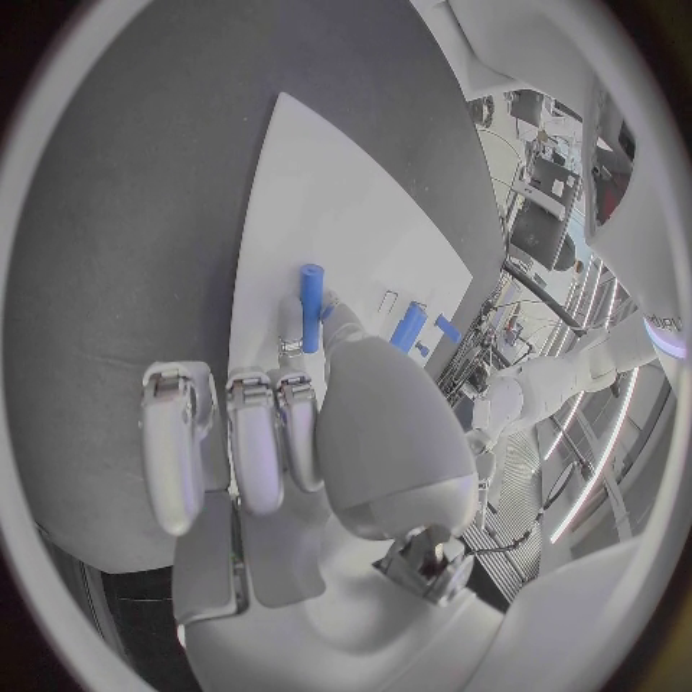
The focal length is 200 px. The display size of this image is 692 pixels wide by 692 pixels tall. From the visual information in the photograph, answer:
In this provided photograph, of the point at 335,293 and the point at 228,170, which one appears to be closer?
the point at 228,170

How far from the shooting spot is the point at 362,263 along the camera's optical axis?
14.5 cm

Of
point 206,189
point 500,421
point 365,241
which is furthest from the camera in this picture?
point 500,421

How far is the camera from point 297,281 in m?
0.121

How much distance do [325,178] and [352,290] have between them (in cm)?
7.3

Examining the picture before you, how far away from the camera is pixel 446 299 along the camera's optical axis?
0.919 ft

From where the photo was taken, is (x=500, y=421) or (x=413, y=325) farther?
(x=500, y=421)

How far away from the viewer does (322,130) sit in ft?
0.262

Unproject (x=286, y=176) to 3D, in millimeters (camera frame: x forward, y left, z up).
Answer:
(84, 28, 70)

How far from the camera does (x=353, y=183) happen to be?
107 millimetres

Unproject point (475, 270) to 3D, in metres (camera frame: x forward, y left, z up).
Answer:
(0.322, -0.268, 0.119)

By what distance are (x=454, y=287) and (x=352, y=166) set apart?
0.850 feet

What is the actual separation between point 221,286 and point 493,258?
557 millimetres

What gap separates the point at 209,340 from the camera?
0.109 m

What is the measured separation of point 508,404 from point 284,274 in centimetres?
42.0

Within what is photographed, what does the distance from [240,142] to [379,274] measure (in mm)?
130

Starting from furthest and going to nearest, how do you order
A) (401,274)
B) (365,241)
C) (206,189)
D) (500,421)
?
(500,421) → (401,274) → (365,241) → (206,189)

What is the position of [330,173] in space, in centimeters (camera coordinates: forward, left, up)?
(9.6, 0.5, 7.9)

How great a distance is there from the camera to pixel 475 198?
0.657 ft

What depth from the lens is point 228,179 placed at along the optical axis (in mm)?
73

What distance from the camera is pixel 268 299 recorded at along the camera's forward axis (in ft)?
0.378

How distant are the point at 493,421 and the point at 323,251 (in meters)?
0.398

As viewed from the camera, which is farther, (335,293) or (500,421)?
(500,421)
